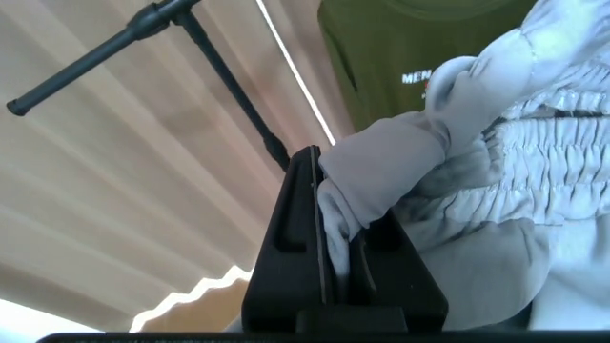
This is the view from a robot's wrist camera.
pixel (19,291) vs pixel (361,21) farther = pixel (19,291)
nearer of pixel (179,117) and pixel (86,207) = pixel (179,117)
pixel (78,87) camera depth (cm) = 68.2
